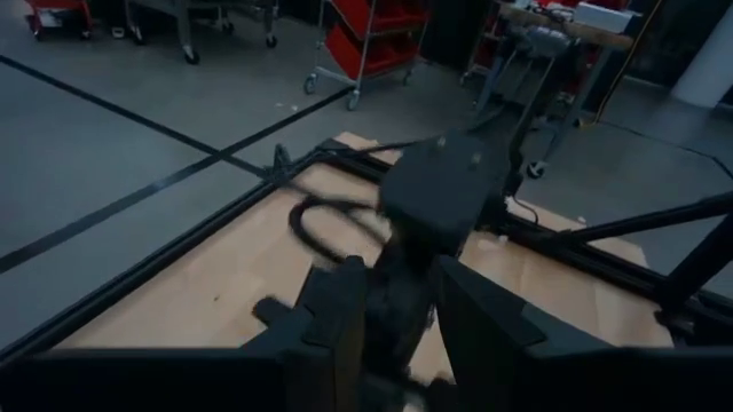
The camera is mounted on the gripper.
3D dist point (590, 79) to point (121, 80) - 3.39 m
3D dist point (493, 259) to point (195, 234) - 0.51 m
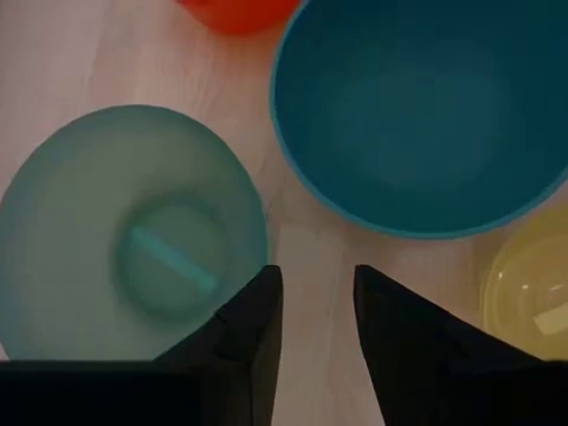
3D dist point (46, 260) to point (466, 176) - 0.26 m
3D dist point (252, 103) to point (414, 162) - 0.12 m
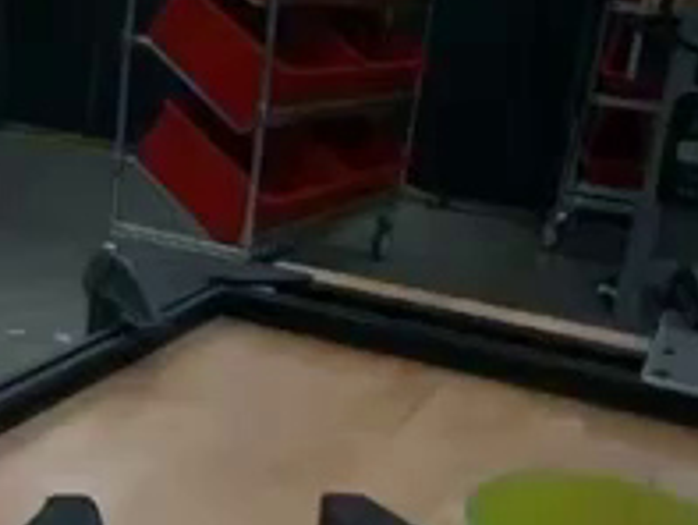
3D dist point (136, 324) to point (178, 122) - 2.84 m
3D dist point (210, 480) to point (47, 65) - 5.36 m
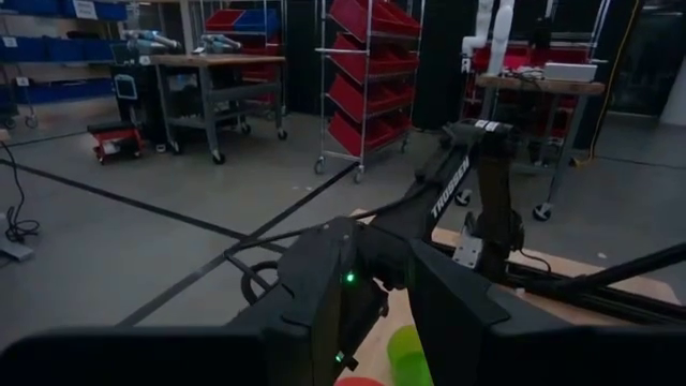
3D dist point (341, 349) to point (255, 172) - 3.38 m
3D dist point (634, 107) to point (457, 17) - 3.41 m
